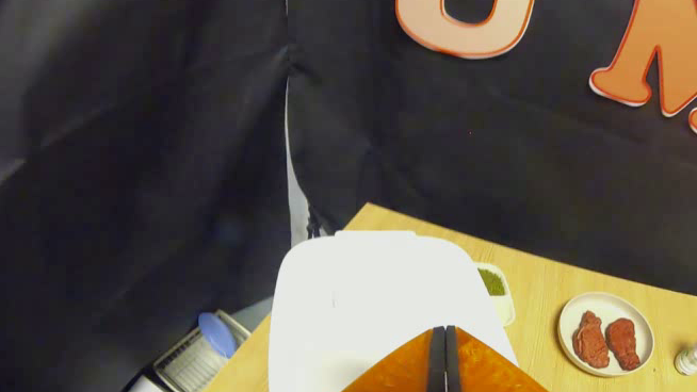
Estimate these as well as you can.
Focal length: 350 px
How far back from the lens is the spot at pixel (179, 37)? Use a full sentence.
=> The spot at pixel (179, 37) sits 56 cm from the camera.
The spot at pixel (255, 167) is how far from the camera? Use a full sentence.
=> The camera's distance to the spot at pixel (255, 167) comes out to 94 cm.
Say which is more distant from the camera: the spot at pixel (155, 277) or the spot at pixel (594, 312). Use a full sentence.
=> Between the spot at pixel (155, 277) and the spot at pixel (594, 312), the more distant from the lens is the spot at pixel (155, 277).
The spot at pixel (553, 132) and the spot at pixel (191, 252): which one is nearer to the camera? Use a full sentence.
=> Looking at the spot at pixel (553, 132) and the spot at pixel (191, 252), the camera sits closer to the spot at pixel (553, 132).
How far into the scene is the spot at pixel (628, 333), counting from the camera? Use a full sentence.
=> The spot at pixel (628, 333) has a depth from the camera of 39 cm.
